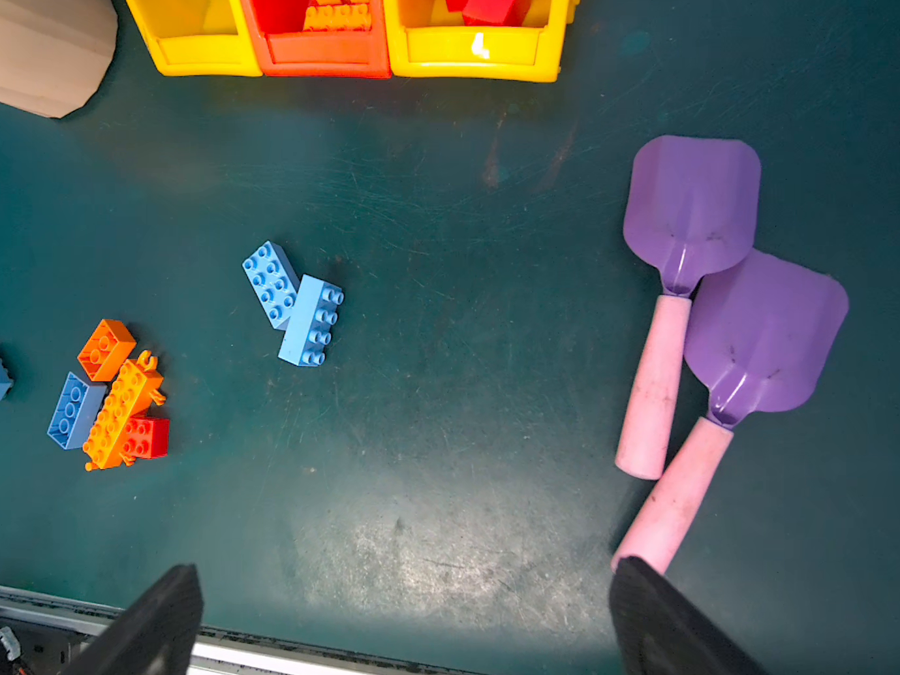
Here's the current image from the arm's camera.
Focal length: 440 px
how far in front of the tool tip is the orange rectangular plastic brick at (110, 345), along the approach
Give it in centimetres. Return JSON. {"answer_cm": 31.1}
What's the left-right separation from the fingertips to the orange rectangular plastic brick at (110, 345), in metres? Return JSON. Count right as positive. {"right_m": -0.260}
